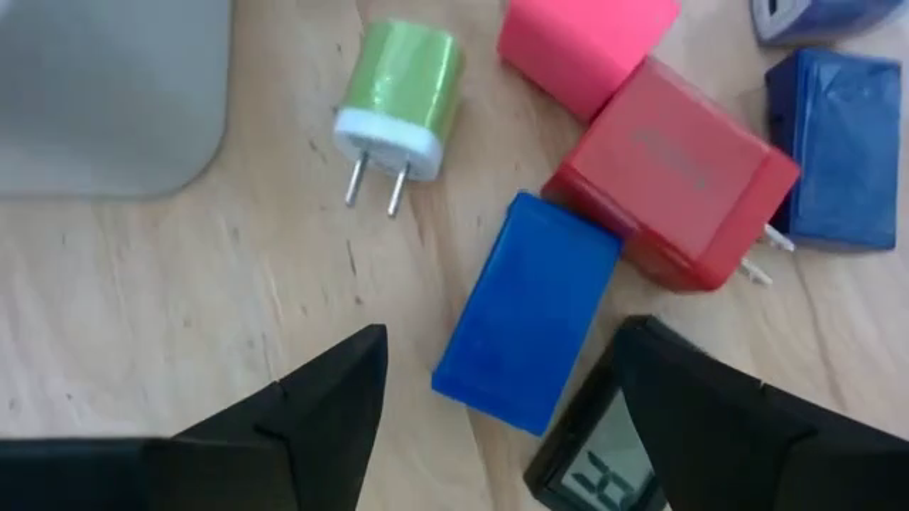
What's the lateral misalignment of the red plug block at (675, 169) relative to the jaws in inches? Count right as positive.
+1.9
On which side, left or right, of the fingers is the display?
right
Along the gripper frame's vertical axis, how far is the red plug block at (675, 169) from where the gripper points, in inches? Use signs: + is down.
-1.4
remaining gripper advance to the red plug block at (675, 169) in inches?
1.2
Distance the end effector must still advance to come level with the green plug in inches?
1.2
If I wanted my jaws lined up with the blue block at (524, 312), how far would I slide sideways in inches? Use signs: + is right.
+0.3
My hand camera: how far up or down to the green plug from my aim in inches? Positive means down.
-2.1
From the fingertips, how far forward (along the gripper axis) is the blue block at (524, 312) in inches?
0.8
